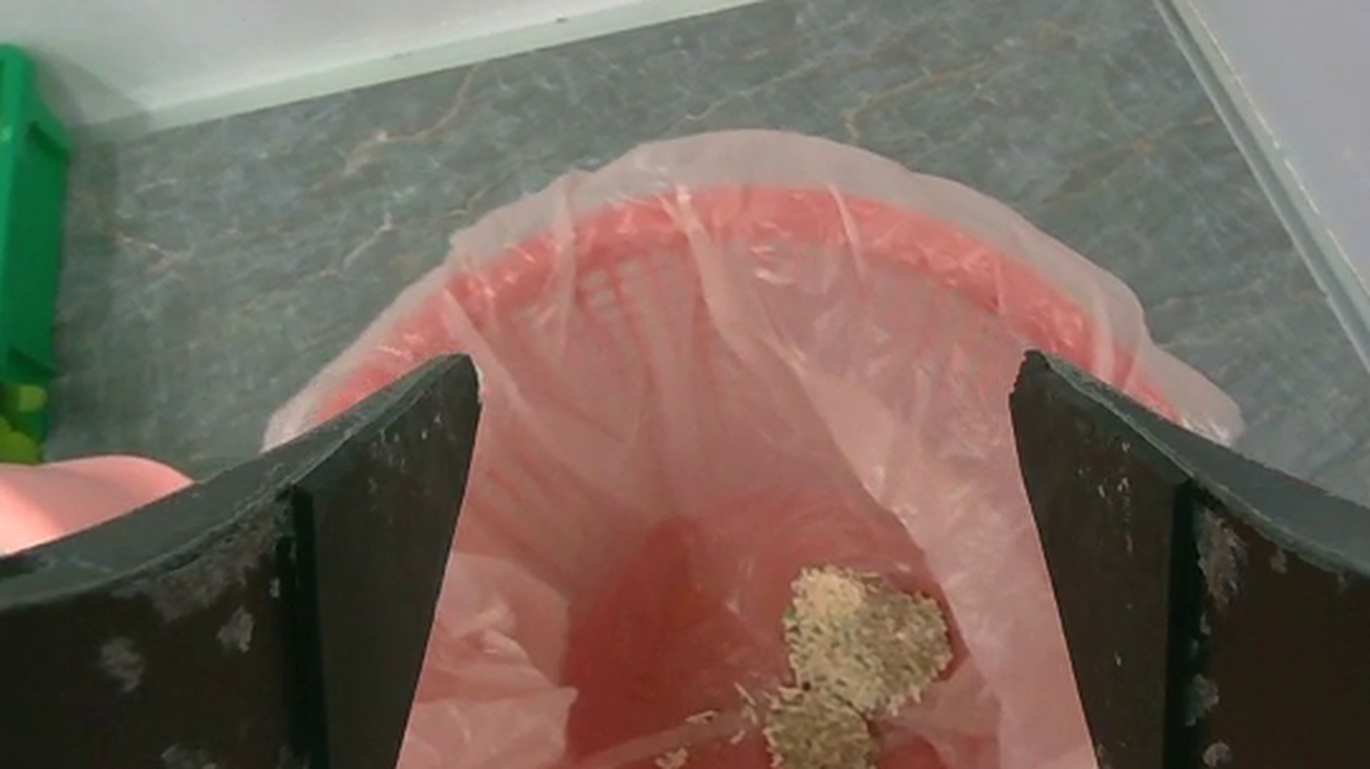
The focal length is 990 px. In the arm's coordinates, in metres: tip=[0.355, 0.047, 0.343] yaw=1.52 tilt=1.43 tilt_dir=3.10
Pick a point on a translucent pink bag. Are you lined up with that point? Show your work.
Translucent pink bag: at (749, 342)
Going straight down, the gripper lands at: (802, 687)
Gap right in the picture ≈ -0.008 m
Gap up in the picture ≈ 0.076 m
Picture right, in the arm's axes = (cos(yaw), sin(yaw)) = (cos(1.52), sin(1.52)) = (0.051, 0.999)
Picture up, in the arm's axes = (-sin(yaw), cos(yaw)) = (-0.999, 0.051)
Move = gap right × picture right + gap up × picture up = -0.008 × (0.051, 0.999) + 0.076 × (-0.999, 0.051) = (-0.076, -0.004) m
Target = tip + move = (0.355, 0.047) + (-0.076, -0.004) = (0.279, 0.043) m
Distance to move = √((-0.076)² + (-0.004)²) = 0.076 m
Lined up (within 0.02 m)? 0.076 ≥ 0.02, so no
